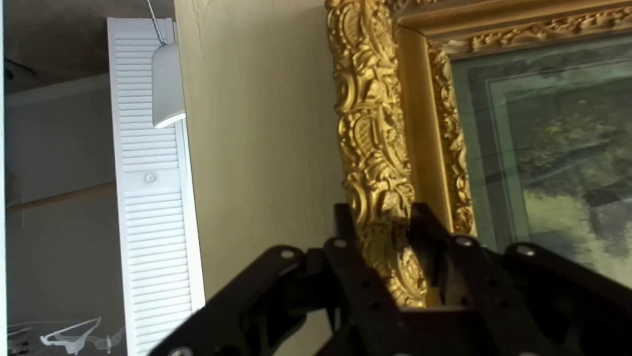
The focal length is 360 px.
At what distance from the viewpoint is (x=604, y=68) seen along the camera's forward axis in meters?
0.196

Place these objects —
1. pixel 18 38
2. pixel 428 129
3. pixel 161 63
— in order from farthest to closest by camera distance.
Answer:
1. pixel 18 38
2. pixel 161 63
3. pixel 428 129

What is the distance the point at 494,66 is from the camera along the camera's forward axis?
200 mm

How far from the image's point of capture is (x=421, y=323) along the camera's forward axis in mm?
91

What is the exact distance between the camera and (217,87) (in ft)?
0.796

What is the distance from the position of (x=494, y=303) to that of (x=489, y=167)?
4.78 inches

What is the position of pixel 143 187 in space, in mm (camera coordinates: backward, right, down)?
(-1601, -773, 32)

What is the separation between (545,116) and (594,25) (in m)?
0.055

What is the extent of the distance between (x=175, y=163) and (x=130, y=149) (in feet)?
0.676

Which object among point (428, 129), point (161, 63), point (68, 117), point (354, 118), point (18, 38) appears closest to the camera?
point (354, 118)

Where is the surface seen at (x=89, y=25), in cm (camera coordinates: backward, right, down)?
(-177.4, -112.0, -75.5)

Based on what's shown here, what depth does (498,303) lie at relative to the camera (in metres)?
0.089

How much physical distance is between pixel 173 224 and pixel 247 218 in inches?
58.37

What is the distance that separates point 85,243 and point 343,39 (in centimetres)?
209.7

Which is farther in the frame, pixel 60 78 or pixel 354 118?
pixel 60 78

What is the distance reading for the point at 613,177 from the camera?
18.9cm

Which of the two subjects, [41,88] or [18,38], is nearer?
[18,38]

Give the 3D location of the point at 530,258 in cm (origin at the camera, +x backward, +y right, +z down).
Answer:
(-11.5, 6.7, 2.5)

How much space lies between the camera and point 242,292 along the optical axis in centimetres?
10.0

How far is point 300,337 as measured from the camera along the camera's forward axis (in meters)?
0.213

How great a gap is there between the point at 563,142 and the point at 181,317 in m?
1.567

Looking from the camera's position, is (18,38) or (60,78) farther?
(60,78)

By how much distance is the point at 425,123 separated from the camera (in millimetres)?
184
